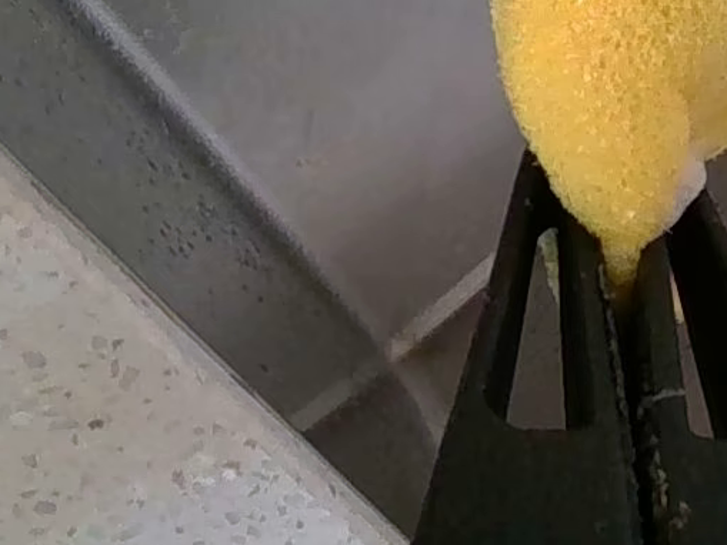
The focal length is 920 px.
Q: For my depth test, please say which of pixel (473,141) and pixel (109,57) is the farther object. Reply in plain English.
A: Pixel (473,141) is more distant.
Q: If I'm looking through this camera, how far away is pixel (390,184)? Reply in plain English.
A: That's 43.8 cm.
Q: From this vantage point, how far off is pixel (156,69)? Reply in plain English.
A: The depth is 39.1 cm.
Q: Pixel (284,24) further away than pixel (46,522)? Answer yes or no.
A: Yes.
